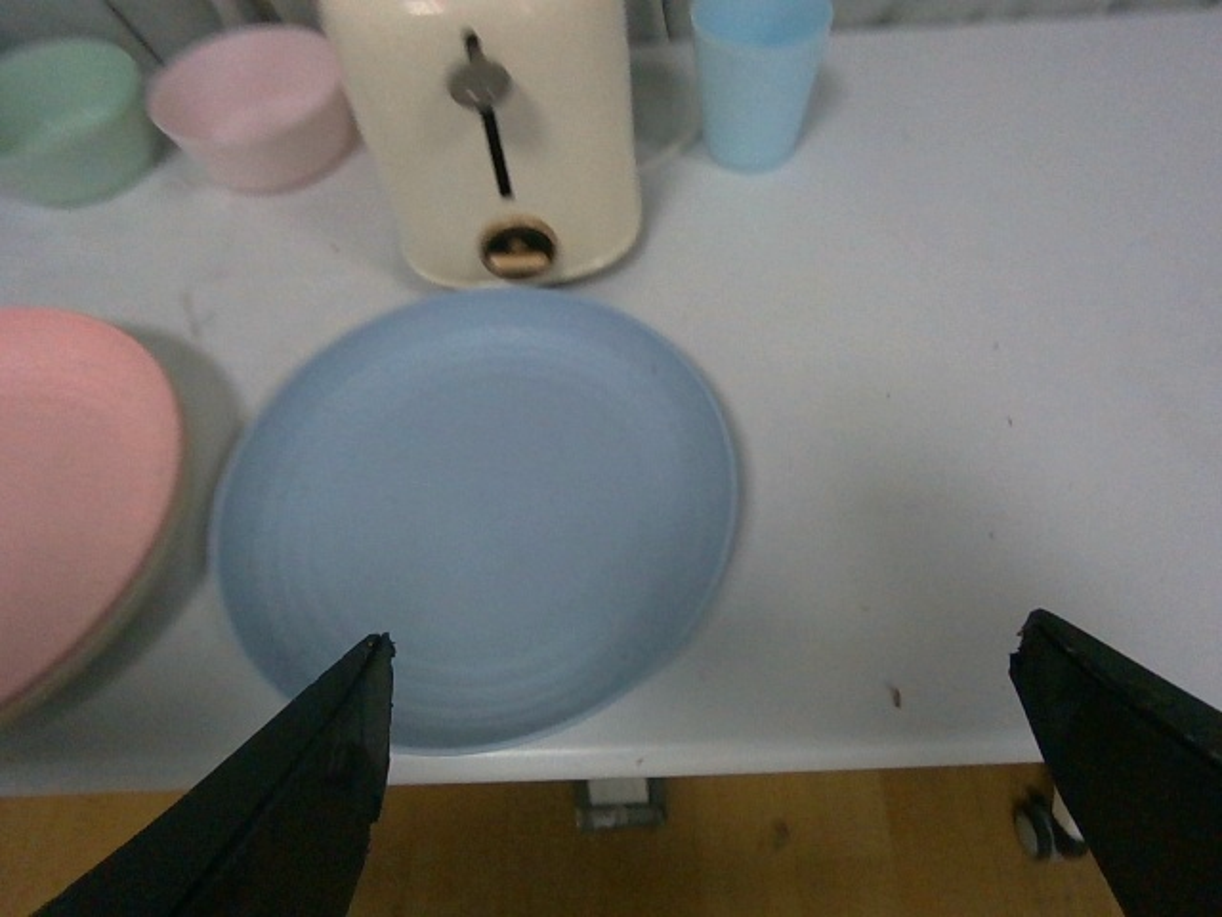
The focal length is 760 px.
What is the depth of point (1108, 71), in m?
0.508
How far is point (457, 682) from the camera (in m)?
0.311
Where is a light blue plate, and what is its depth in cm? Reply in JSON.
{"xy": [493, 478], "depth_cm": 36.2}
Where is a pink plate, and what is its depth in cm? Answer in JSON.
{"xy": [90, 421], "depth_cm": 38.7}
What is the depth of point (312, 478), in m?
0.363
